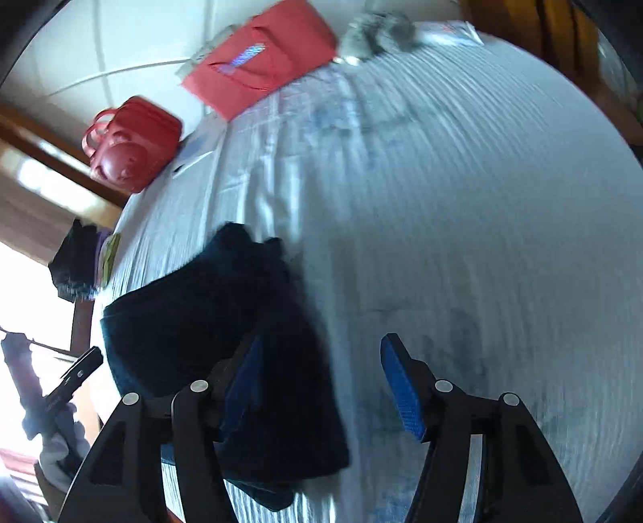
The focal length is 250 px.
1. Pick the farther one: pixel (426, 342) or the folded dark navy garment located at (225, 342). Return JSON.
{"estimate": "folded dark navy garment located at (225, 342)"}
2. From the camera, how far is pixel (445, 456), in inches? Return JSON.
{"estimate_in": 1.8}
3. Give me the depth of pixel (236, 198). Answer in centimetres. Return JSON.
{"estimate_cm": 29.2}
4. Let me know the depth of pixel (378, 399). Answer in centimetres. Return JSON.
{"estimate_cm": 14.0}
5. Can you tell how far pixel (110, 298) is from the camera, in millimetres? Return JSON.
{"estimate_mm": 546}
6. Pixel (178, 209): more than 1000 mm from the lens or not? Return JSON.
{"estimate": false}
